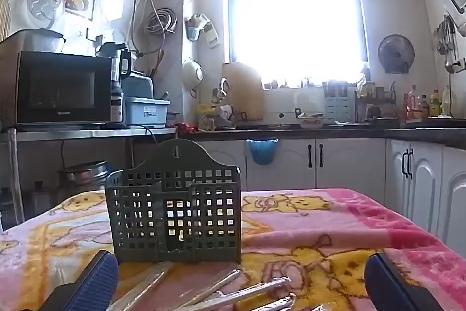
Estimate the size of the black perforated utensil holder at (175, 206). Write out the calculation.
Physical size ~ 17.3 cm
Opposite edges: (172, 139), (172, 261)
Apparent size = 261 - 139 = 122 px
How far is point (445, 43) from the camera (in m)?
1.578
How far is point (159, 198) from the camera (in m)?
0.365
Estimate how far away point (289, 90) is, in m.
2.224
